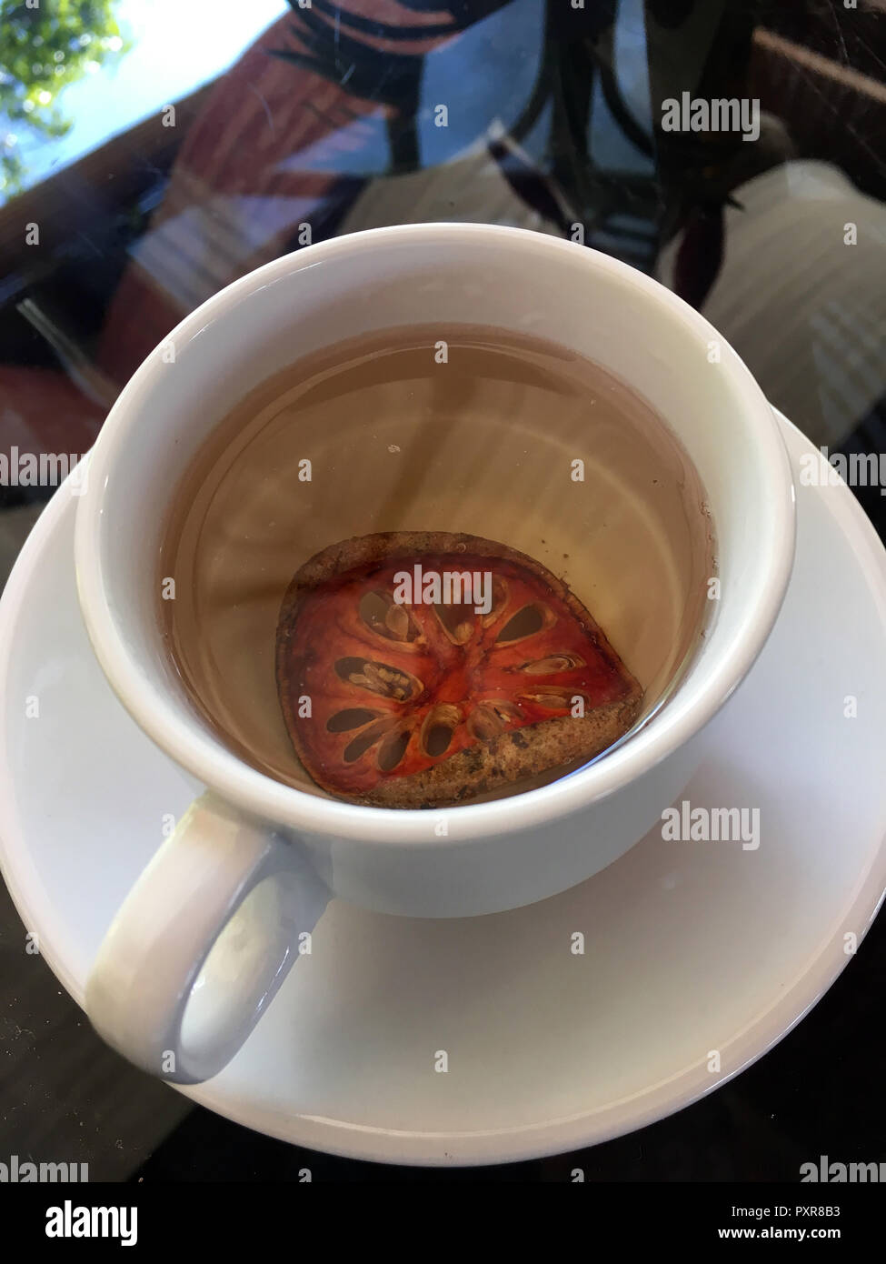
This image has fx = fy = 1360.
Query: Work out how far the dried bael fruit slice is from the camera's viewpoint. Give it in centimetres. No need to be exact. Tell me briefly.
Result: Roughly 21 centimeters from the viewpoint.
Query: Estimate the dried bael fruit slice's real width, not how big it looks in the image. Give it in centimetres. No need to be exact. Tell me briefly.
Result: Best guess: 6 centimeters.
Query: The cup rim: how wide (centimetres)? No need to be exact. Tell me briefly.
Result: It measures about 8 centimeters.
